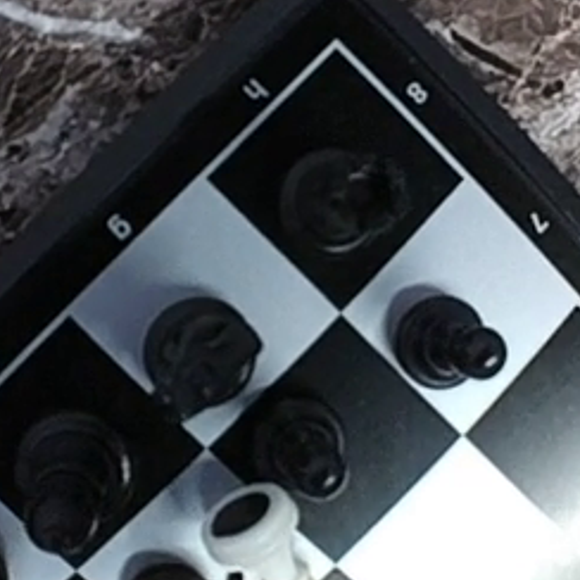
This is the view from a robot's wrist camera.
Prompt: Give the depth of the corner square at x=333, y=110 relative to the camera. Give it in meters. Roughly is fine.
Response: 0.14 m

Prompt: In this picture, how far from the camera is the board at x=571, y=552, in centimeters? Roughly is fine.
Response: 13 cm

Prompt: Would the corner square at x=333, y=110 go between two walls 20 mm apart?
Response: nope

